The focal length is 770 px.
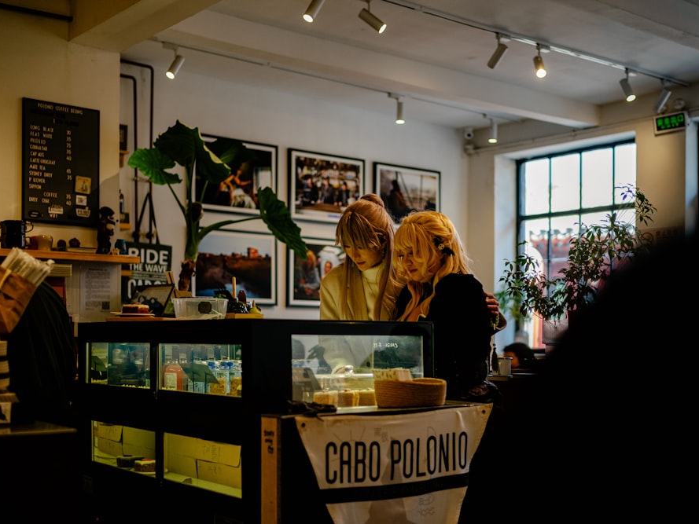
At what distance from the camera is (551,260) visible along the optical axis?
9801 millimetres

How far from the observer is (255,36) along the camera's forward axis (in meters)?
6.53

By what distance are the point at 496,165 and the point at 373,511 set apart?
8.09 meters

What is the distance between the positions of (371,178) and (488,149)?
1.87 meters

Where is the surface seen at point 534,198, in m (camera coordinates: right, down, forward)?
(2.44, -0.84, 10.18)

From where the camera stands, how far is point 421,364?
2992 millimetres

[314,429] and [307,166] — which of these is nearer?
[314,429]

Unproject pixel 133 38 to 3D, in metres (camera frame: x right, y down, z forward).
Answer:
(-1.43, -1.48, 5.10)

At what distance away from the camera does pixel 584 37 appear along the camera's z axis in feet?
22.7

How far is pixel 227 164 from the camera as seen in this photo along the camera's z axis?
20.6ft

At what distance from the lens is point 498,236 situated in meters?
10.1

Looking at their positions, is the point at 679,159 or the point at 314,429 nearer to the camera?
the point at 314,429

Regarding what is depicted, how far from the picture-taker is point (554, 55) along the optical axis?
7447mm

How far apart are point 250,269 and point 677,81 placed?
4.93 meters

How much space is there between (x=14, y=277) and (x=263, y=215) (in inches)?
147

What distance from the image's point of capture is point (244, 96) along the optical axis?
27.2ft

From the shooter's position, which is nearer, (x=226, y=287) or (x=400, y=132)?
(x=226, y=287)

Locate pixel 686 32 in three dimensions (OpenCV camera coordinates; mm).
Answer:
(2610, -1781, 5996)

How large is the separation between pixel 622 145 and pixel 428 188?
2.38 meters

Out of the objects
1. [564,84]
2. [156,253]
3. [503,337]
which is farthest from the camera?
[503,337]

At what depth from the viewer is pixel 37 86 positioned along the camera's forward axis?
496cm

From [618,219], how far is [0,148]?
6.80 meters

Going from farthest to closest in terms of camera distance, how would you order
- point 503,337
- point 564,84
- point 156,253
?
point 503,337
point 564,84
point 156,253
